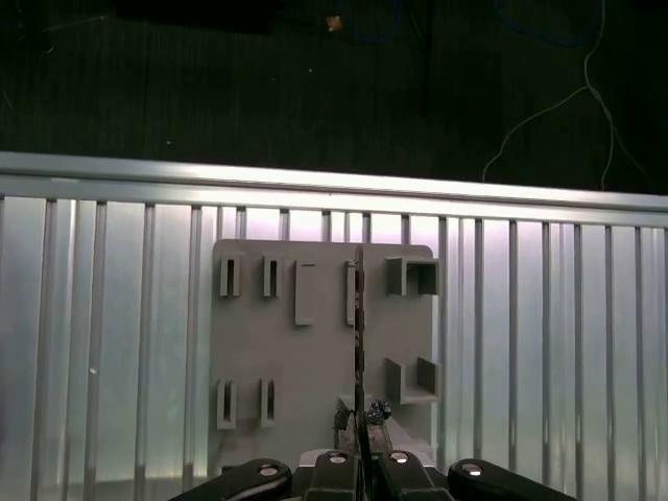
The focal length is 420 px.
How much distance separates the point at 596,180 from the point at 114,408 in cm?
157.2

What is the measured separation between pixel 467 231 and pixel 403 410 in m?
0.188

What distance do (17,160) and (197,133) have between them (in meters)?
0.861

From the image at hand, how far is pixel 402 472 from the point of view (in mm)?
103

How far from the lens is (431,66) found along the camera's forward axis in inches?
51.31

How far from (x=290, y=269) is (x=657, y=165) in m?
1.651

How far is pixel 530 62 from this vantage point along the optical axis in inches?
54.49

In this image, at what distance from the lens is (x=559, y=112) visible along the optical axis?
139.6 cm

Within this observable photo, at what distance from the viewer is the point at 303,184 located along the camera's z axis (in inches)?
15.25

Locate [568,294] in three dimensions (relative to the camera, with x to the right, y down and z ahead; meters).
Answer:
(0.252, 0.041, 0.440)

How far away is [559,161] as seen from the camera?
54.43 inches

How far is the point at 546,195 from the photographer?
1.436ft

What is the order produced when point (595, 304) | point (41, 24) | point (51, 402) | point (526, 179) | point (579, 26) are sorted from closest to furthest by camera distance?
point (51, 402) → point (595, 304) → point (41, 24) → point (526, 179) → point (579, 26)

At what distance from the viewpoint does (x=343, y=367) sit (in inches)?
15.03

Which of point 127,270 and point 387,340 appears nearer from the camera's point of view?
point 127,270

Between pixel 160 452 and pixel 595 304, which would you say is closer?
pixel 160 452

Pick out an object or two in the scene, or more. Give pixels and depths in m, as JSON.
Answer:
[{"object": "grey holder block", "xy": [304, 365], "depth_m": 0.376}]

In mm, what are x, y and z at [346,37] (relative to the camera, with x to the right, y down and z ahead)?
(41, -665, 1248)
